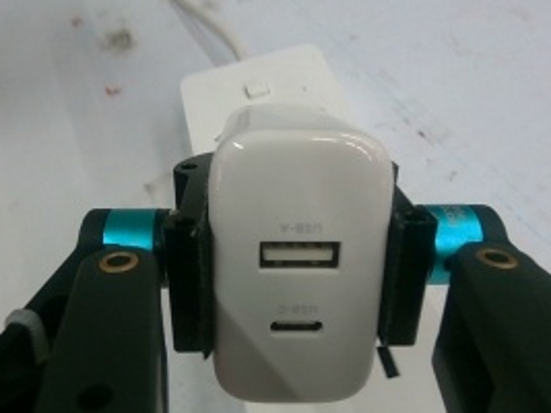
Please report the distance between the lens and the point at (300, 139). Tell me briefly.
6.1 centimeters, roughly.
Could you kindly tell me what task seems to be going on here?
Plugging in or unplugging a charger
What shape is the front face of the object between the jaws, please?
A rectangle with rounded corners
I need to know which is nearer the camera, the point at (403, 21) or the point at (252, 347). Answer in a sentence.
That would be the point at (252, 347).
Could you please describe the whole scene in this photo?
A white charger with a USB-A port and a USB-C port is held between the black jaws of a gripper, which has bright blue parts on either side. Behind it is a white power strip or socket block with a cable, resting on a pale surface with some smudges and marks.
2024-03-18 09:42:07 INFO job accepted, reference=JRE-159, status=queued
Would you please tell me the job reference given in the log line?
JRE-159
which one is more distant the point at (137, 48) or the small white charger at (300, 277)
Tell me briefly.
Probably the point at (137, 48).
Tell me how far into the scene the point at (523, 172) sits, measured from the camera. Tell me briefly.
24.6 centimeters, roughly.
